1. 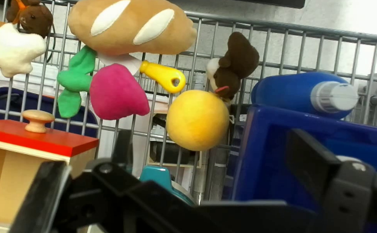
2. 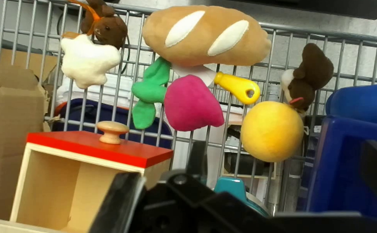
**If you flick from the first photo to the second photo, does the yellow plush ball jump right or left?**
right

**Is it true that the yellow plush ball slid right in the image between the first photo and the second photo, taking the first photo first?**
yes

